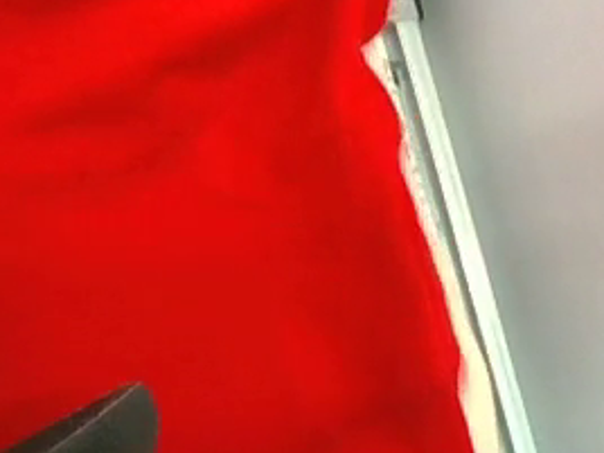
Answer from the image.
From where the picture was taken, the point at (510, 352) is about 34.3 centimetres away.
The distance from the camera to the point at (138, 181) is 22.3 centimetres.
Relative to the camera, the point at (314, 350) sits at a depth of 23.1 centimetres.
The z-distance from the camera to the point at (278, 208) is 23.5 centimetres.
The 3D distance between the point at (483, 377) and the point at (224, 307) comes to 12.9 centimetres.
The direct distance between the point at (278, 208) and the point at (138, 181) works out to 3.6 centimetres.
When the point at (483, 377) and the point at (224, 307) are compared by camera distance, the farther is the point at (483, 377).
